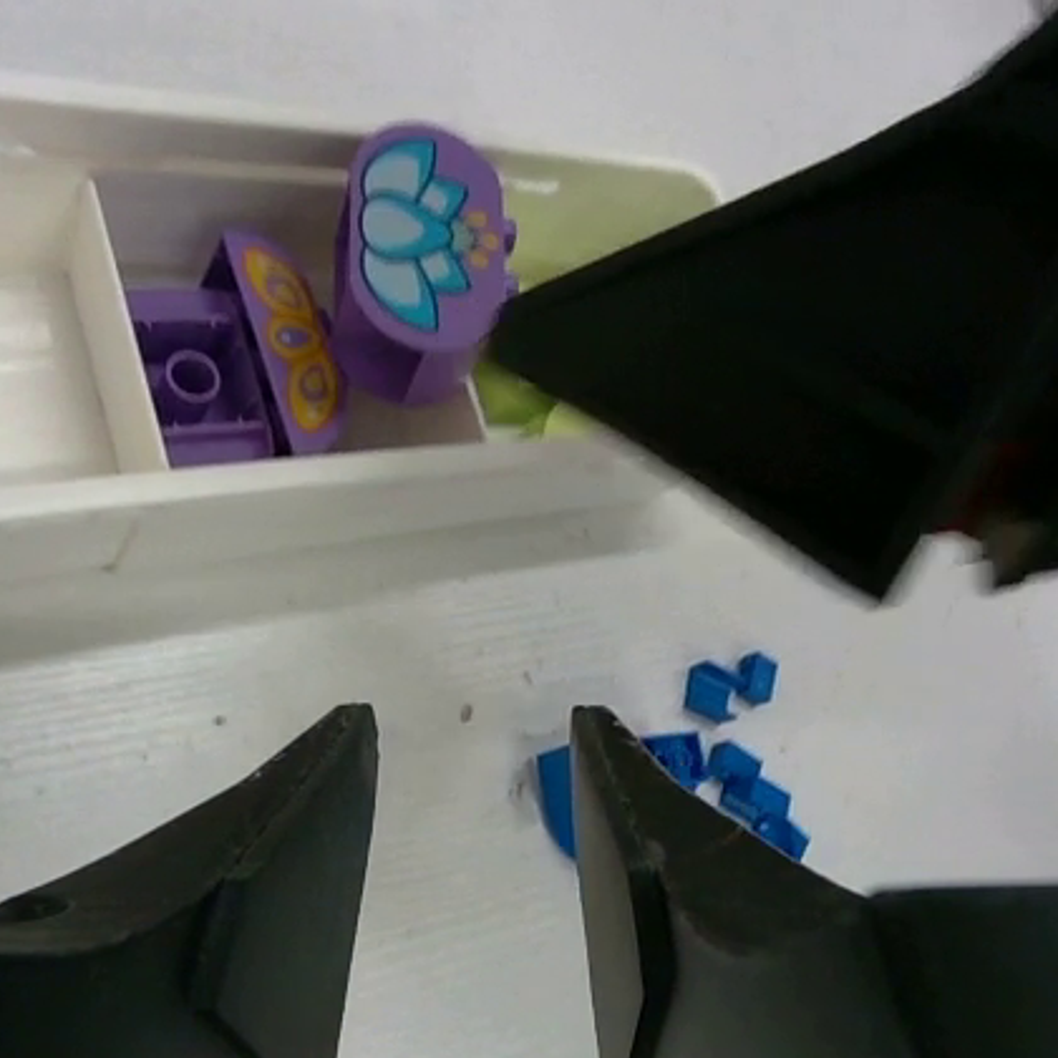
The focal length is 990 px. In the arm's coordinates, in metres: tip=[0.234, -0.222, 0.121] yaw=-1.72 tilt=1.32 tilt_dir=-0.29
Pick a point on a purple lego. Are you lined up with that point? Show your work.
Purple lego: at (426, 283)
Spot straight below the gripper: (268, 843)
Offset right in the picture ≈ 0.004 m
Offset up in the picture ≈ 0.119 m
Picture right, in the arm's axes = (cos(yaw), sin(yaw)) = (cos(-1.72), sin(-1.72)) = (-0.149, -0.989)
Picture up, in the arm's axes = (-sin(yaw), cos(yaw)) = (0.989, -0.149)
Move = offset right · picture right + offset up · picture up = 0.004 · (-0.149, -0.989) + 0.119 · (0.989, -0.149) = (0.117, -0.022) m
New position = tip + move = (0.234, -0.222) + (0.117, -0.022) = (0.351, -0.244) m
Distance to move = √(0.117² + (-0.022)²) = 0.119 m
Lined up (within 0.02 m)? 0.119 ≥ 0.02, so no
